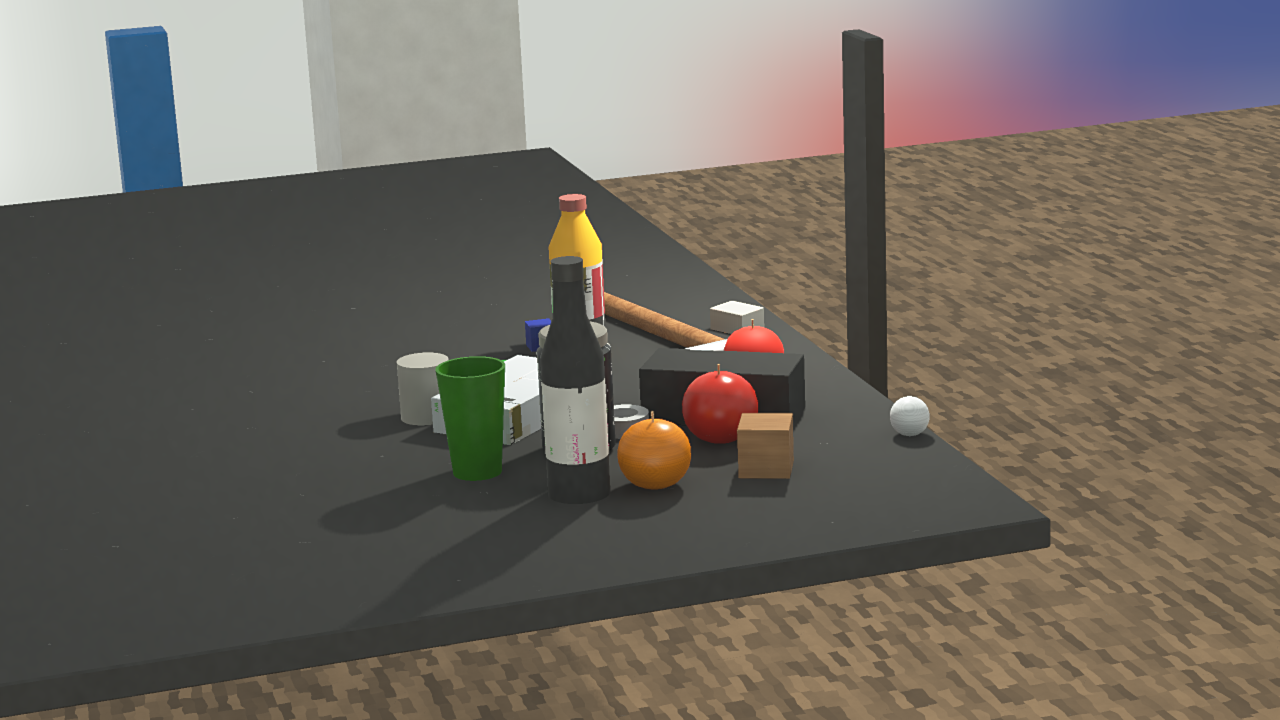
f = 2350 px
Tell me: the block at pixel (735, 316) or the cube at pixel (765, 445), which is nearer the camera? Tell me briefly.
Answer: The cube is the nearer one.
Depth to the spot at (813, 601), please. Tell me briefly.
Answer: I'd say 4.03 m.
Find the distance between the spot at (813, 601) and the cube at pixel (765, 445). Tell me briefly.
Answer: roughly 1.81 m
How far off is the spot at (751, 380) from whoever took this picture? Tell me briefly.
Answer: 2.40 m from the camera.
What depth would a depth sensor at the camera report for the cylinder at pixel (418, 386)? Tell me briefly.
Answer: 2.46 m, roughly.
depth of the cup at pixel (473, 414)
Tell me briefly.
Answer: Estimated at 2.28 m.
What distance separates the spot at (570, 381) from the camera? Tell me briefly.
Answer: Close to 2.19 m.
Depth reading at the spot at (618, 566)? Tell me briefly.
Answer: It's roughly 2.08 m from the lens.
